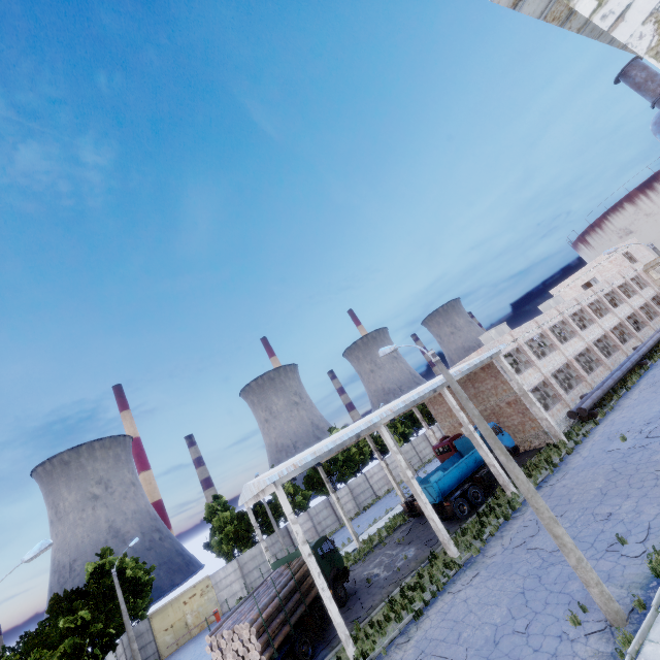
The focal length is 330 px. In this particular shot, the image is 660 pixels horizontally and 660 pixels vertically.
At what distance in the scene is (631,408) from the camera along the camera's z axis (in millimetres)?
23406

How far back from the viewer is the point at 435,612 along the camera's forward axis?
14.2 m

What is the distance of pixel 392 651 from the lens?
43.9ft

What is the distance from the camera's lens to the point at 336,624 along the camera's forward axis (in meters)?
14.6

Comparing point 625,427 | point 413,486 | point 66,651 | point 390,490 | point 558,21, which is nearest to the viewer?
point 558,21

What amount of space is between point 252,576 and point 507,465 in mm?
36213

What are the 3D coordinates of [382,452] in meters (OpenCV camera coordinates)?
(8.15, 19.12, 51.62)

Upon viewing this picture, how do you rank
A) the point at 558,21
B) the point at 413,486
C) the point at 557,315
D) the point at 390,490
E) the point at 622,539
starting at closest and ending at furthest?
the point at 558,21 → the point at 622,539 → the point at 413,486 → the point at 557,315 → the point at 390,490

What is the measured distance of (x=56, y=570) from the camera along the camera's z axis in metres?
79.2

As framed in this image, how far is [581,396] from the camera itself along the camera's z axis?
95.6 ft

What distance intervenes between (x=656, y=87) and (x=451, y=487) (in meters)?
22.2

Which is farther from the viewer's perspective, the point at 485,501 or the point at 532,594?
the point at 485,501

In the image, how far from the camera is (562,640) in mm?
9562

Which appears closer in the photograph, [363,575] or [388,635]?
[388,635]

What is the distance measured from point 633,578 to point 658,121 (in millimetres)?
12865

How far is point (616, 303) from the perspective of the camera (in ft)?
175

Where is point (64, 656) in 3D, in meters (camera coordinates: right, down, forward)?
(-20.02, 24.60, 24.88)

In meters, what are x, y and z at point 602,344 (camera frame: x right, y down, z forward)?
(42.59, 2.34, 51.53)

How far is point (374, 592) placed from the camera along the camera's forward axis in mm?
19125

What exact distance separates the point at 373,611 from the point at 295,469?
850 centimetres

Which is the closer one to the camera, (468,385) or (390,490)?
(468,385)

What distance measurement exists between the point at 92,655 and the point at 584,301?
185 feet

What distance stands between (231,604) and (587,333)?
46.3 m
